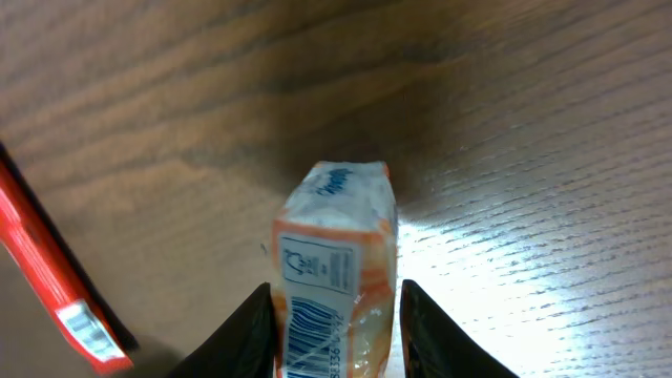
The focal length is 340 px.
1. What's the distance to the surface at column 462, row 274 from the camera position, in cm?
Around 12.2 cm.
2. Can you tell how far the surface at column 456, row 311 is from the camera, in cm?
12.6 cm, roughly.
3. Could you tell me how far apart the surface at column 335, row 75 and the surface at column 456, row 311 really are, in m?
Roughly 0.096 m.
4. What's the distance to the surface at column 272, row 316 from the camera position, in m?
Depth: 0.083 m.
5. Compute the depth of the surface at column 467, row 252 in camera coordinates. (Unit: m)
Roughly 0.119 m.
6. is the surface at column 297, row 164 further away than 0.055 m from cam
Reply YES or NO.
YES
